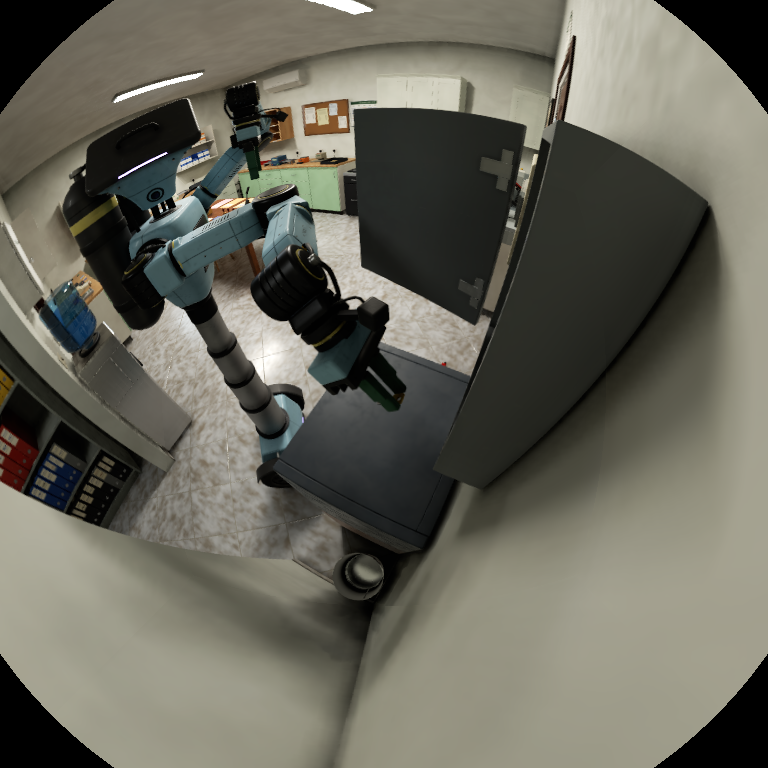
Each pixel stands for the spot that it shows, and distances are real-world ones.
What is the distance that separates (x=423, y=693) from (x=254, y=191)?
5915 mm

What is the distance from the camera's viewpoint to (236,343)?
92.5cm

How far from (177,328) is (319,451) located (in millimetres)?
2844

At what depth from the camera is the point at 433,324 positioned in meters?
2.367

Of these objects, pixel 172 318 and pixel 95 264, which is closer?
pixel 95 264

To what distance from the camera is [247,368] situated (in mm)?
1025

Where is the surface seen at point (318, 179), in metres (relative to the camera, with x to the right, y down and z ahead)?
(-0.988, -3.084, 3.414)

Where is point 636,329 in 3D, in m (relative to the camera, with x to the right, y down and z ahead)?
(0.124, -0.027, 0.098)

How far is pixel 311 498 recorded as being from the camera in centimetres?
71.8

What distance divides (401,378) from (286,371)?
1558 mm

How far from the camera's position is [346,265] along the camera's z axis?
2927mm

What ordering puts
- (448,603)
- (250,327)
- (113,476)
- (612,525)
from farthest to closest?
(250,327) → (113,476) → (448,603) → (612,525)

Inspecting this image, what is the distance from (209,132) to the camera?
300.7 centimetres

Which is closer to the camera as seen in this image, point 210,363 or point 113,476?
point 113,476

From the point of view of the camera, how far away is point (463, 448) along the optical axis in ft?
0.881

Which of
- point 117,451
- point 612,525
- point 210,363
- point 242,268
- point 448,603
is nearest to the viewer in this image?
point 612,525

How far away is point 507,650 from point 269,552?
1675 millimetres

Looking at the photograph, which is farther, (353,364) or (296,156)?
(296,156)

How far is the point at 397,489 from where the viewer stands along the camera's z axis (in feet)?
1.888

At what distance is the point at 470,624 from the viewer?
137 mm

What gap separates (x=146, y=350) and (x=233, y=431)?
5.607ft

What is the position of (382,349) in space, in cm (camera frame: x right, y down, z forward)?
(-0.4, -9.8, 80.1)

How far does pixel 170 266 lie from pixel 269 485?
1.322 metres
